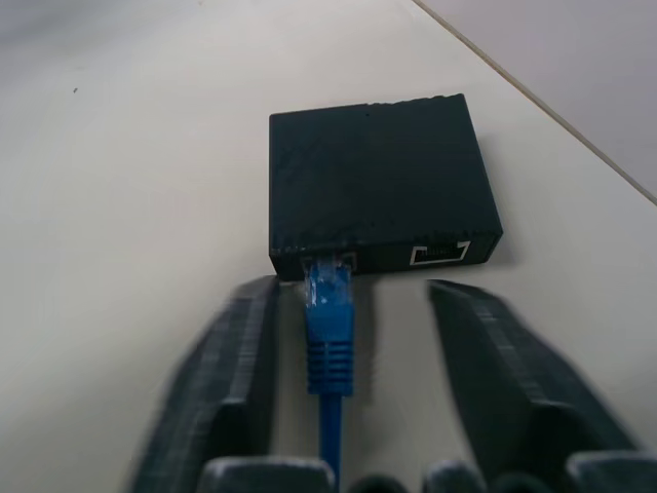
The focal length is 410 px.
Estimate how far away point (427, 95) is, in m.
0.134
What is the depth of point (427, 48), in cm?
14.5
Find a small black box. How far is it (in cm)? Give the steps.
Location: (380, 185)
Endpoints: (270, 198), (485, 177)
Span in the image = sqrt((485 - 270)**2 + (198 - 177)**2) = 216 px
Actual span ~ 5.3 cm
Depth = focal length * actual span / span in the image = 410 * 5.3 / 216 = 10.1 cm
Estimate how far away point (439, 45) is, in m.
0.145
